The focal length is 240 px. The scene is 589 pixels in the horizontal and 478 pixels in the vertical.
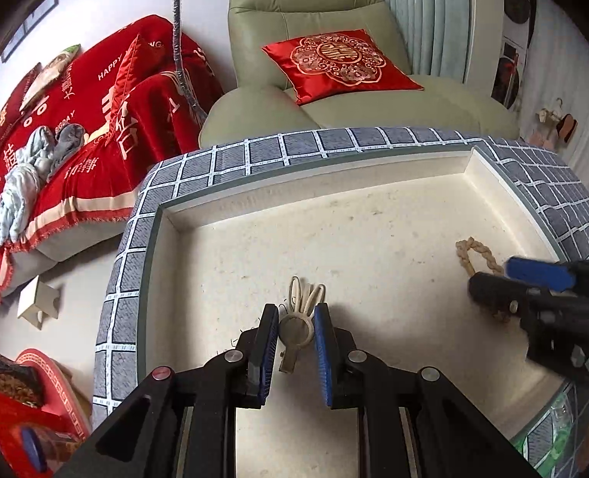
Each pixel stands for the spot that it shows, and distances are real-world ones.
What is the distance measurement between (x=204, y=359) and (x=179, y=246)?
0.297 feet

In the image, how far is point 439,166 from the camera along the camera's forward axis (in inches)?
7.32

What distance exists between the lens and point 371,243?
0.157m

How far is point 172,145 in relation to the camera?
58.1 centimetres

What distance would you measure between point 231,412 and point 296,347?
0.072 metres

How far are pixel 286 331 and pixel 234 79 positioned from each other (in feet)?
4.711

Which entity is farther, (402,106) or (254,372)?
(402,106)

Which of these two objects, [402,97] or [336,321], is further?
[402,97]

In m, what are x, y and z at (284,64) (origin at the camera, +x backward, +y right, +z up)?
(-0.640, -0.034, 0.586)

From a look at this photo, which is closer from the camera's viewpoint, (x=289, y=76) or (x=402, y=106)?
(x=402, y=106)

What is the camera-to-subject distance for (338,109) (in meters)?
0.523

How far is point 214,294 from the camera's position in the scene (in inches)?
5.76

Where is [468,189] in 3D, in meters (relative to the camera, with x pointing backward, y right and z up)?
(-0.184, 0.169, 0.051)

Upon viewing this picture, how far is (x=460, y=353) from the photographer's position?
0.103m

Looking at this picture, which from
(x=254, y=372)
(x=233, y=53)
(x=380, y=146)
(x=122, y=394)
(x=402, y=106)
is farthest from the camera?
(x=233, y=53)

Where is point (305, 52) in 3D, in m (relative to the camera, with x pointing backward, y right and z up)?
(-0.599, 0.034, 0.607)

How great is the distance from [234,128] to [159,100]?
28.6 cm

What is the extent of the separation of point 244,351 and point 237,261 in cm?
9.0

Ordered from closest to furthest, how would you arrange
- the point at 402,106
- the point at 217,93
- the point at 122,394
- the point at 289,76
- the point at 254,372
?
the point at 254,372, the point at 122,394, the point at 402,106, the point at 289,76, the point at 217,93

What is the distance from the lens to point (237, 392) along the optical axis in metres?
0.059

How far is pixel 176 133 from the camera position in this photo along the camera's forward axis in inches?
21.91

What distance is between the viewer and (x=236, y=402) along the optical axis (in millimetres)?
58

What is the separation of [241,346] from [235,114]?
1.693 ft
